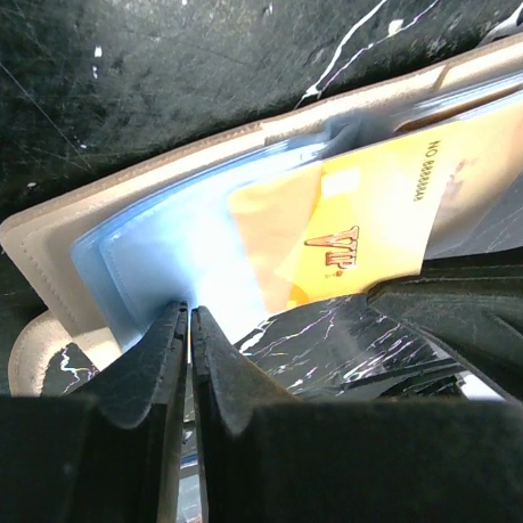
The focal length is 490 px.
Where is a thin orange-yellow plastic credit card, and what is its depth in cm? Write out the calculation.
Pixel: (335, 220)
Edge pixels: (247, 256), (442, 193)
Size in the image = √((442 − 247)² + (256 − 193)²) = 205 px
True size ≈ 5.5 cm
Depth = focal length × true size / size in the image = 490 × 5.5 / 205 = 13.1 cm
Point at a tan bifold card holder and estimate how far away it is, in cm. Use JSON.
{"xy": [489, 101], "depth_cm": 11.2}
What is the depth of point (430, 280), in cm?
16.5
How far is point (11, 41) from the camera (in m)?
0.071
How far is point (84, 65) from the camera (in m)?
0.079
